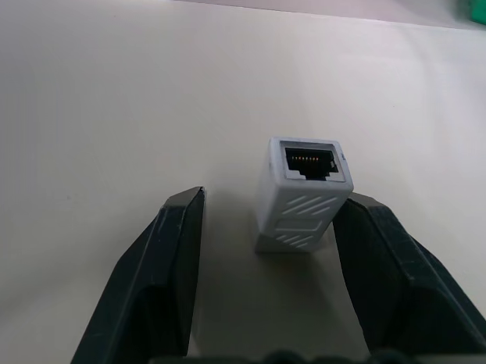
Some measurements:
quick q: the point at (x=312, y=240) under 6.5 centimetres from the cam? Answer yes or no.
no
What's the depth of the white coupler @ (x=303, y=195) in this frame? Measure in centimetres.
8.2 centimetres
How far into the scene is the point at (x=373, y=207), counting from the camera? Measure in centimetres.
7.9 centimetres
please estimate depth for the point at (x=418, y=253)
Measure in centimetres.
6.4 centimetres
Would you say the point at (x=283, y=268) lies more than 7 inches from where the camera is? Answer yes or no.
no
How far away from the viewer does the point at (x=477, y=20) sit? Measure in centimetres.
25.1 centimetres
